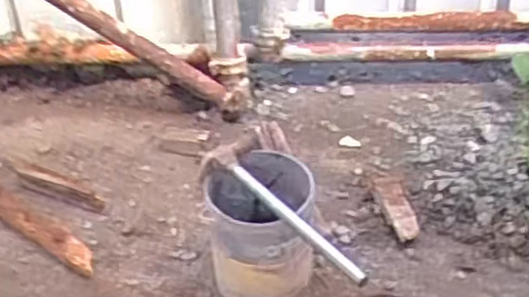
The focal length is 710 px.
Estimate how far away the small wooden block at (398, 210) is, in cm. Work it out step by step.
Edges: (380, 176), (412, 242)
True span: about 14.3 cm
Apparent span = sqrt((412 - 380)^2 + (242 - 176)^2) = 73 px
Distance = focal length * true span / apparent span = 710 * 14.3 / 73 = 139.1 cm
